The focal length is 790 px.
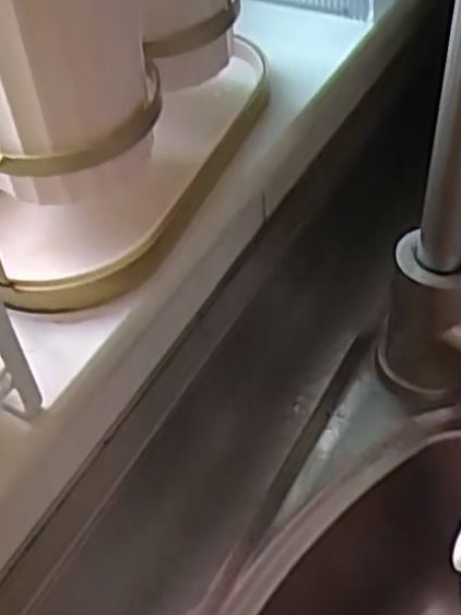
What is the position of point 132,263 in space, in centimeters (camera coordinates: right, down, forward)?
(-4.2, -1.9, 34.0)

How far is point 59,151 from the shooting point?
30.1 cm

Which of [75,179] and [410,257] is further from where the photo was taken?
[410,257]

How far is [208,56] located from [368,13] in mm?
157

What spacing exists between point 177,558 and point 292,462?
106mm

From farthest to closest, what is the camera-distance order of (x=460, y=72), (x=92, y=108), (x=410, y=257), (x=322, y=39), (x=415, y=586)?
(x=415, y=586) → (x=322, y=39) → (x=410, y=257) → (x=460, y=72) → (x=92, y=108)

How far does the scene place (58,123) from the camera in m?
0.294

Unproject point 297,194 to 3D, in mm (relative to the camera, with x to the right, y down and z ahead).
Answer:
(45, -76, 528)

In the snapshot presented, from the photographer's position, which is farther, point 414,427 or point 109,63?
point 414,427

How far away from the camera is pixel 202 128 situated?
413mm

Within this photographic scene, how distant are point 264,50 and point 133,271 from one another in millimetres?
185

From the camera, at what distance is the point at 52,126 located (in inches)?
11.60

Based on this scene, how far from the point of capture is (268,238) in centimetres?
51.2

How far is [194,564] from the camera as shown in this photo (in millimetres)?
508

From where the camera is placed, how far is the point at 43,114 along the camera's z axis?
0.290 meters

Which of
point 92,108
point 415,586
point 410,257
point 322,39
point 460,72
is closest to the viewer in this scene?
point 92,108

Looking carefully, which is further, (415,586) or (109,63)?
(415,586)

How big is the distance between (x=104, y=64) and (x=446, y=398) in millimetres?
294

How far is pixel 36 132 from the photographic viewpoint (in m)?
0.296

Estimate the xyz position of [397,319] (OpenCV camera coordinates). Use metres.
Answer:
(0.102, 0.007, 0.495)

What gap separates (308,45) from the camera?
47.3 centimetres

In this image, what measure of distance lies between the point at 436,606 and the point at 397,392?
17.5 cm

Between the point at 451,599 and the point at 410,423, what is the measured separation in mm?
161
